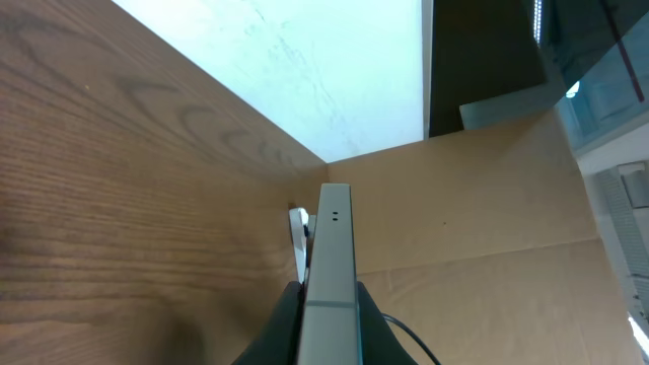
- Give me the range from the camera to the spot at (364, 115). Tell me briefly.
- The depth is 82.4 cm.
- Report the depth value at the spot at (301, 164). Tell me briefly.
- Looks like 94.7 cm.
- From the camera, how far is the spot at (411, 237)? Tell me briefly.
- 107.2 cm or so.
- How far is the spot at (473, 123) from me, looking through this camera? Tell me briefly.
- Maybe 107.6 cm.
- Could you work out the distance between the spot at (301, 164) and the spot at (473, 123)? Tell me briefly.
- approx 58.4 cm
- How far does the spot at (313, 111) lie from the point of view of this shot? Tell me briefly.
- Around 76.2 cm.
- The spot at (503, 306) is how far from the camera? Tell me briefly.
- Around 96.5 cm.
